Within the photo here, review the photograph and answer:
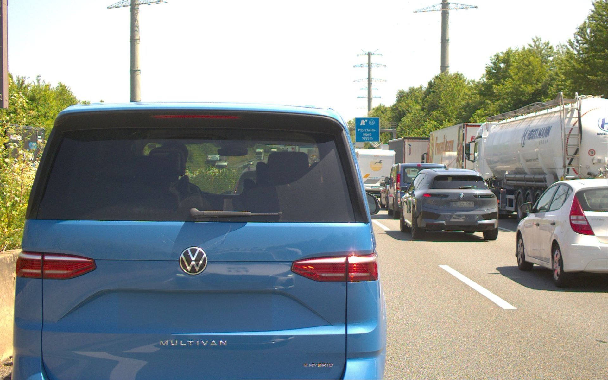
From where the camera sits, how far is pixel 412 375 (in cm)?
814

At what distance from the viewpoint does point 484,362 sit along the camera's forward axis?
29.3 feet

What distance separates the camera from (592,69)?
73261 millimetres

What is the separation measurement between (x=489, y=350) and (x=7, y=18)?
5.74m

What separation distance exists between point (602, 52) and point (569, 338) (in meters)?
72.2

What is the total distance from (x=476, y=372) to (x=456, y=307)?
4.03m

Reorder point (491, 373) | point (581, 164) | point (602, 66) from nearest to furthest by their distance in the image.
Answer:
point (491, 373)
point (581, 164)
point (602, 66)

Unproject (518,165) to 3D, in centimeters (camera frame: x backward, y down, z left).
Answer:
(-3735, -72, -746)

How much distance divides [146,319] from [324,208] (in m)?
0.97

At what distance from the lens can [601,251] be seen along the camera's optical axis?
13915 millimetres

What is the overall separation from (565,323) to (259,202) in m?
7.17

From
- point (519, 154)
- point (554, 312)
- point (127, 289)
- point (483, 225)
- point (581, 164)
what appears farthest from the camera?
point (519, 154)

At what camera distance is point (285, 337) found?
502 centimetres

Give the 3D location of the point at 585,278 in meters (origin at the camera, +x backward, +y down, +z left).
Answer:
(-14.23, 1.20, -3.71)

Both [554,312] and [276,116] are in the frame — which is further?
[554,312]

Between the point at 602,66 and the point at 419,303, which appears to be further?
the point at 602,66

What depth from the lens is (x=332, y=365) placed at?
197 inches

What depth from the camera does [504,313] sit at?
475 inches

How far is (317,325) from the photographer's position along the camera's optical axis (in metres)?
5.05

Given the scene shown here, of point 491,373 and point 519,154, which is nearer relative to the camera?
point 491,373

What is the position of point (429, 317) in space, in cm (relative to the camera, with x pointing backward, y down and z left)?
(-1161, 140, -137)

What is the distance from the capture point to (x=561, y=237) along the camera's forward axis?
14.6 meters

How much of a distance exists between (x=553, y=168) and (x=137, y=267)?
28506mm
